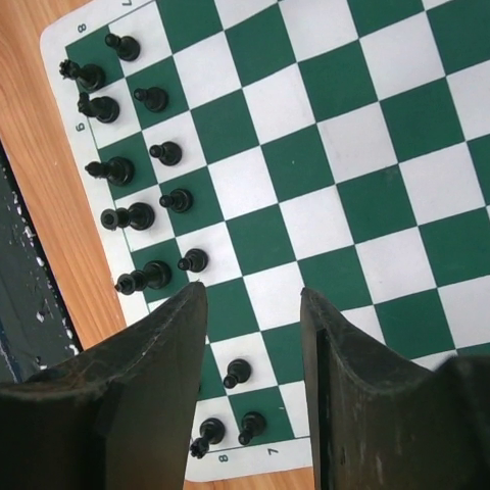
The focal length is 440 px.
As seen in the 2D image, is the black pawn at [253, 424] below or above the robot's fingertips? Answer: below
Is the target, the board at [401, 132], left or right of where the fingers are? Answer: right
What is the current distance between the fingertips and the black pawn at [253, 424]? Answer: 6.6 inches
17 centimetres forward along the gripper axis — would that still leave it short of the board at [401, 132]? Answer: nope
